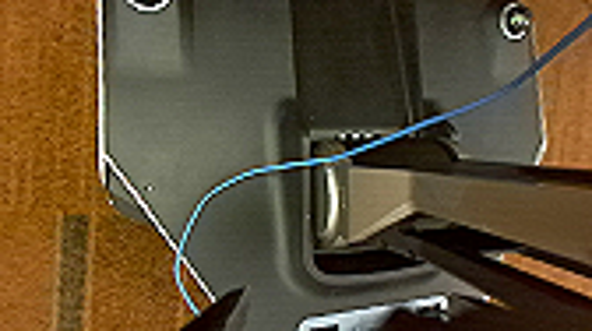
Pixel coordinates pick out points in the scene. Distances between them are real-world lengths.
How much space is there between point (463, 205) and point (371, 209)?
8.8cm

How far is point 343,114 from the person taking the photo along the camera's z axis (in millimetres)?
460

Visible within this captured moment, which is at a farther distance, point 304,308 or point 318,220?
point 304,308

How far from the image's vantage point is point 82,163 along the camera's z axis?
61.7 cm

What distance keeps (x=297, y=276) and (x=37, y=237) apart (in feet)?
1.76

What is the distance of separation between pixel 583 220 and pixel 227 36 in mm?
384

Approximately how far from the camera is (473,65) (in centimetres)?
49.7

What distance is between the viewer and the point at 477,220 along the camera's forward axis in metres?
0.20

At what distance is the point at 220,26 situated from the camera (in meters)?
0.40

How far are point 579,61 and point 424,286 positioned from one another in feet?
3.16

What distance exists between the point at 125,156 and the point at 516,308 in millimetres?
379

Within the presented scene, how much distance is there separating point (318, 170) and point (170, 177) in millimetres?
172

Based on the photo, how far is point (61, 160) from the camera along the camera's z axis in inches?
23.92

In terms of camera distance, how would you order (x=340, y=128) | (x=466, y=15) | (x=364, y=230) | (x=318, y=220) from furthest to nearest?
(x=466, y=15) → (x=340, y=128) → (x=318, y=220) → (x=364, y=230)

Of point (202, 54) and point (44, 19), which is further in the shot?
point (44, 19)

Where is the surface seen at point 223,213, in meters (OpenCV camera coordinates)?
(-0.085, 0.056, 0.380)

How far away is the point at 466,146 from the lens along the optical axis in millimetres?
486

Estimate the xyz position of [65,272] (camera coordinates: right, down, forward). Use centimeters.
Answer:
(-44.7, 20.8, 62.0)

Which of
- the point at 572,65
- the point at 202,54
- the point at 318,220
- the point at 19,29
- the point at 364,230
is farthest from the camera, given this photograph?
the point at 572,65

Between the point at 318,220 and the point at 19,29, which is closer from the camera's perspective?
the point at 318,220

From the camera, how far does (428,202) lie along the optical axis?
233 millimetres

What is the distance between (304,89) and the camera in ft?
1.48

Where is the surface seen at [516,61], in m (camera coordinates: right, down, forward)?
(0.358, -0.169, 0.519)
